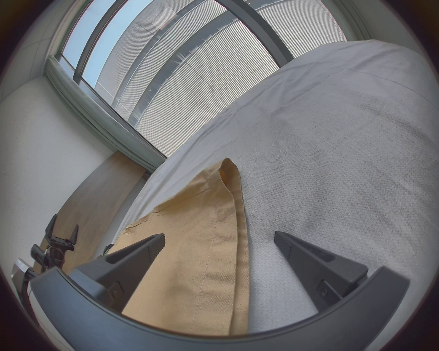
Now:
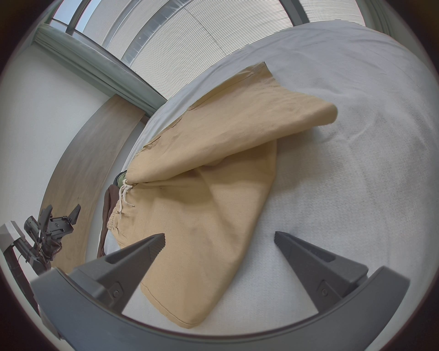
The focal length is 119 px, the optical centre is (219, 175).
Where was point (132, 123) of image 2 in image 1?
[132, 181]
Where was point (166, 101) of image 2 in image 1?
[165, 160]
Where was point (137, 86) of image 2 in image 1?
[136, 145]
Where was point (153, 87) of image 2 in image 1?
[153, 146]
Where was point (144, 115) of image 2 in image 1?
[145, 173]
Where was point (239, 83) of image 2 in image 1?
[190, 201]
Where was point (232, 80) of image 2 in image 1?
[185, 193]
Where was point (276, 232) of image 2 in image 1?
on the gripper
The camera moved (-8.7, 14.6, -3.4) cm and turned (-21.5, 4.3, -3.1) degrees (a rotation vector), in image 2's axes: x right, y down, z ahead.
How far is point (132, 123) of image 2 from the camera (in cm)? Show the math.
Same point in image 1: (132, 181)
Lens distortion: too large to triangulate
Depth ≈ 90.4 cm
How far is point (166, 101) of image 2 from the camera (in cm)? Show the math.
Same point in image 1: (165, 160)
Lens distortion: too large to triangulate
Depth ≈ 97.6 cm
